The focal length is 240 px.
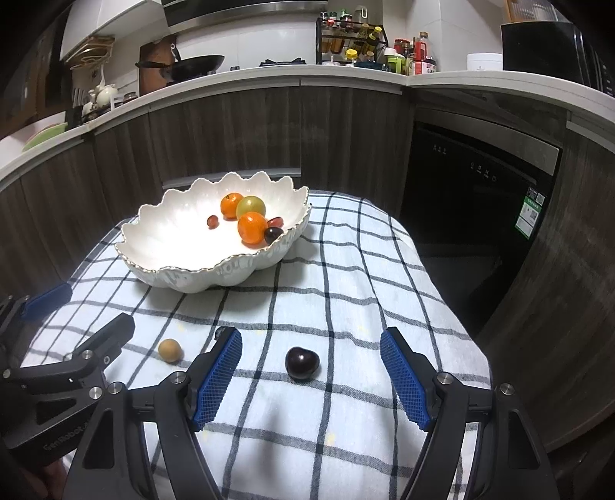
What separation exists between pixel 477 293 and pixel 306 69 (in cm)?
81.3

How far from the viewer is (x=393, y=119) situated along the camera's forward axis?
699mm

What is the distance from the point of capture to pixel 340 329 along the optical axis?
0.220 m

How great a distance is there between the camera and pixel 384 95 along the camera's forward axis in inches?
25.35

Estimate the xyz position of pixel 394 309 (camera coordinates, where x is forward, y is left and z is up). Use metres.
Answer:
(0.235, -0.087, -0.046)

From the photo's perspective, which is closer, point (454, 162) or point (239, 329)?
point (239, 329)

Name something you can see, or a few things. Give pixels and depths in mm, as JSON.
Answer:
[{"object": "black dishwasher", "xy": [481, 192], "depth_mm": 409}, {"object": "dark cherry", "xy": [302, 362], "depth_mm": 174}, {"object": "white scalloped bowl", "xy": [169, 246], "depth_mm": 330}]

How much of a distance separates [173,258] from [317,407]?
0.281m

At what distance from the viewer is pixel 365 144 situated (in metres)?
0.767

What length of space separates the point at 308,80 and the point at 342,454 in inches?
35.19

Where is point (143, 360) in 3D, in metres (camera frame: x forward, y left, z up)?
(0.182, 0.170, -0.097)

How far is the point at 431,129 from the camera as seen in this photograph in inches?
22.43

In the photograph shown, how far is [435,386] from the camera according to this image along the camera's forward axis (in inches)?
2.76

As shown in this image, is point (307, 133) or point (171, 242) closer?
point (171, 242)

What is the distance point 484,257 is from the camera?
42.3 centimetres

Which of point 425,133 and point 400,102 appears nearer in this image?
point 425,133

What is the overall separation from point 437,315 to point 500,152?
1.237 ft

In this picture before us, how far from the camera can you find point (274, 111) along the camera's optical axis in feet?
2.239
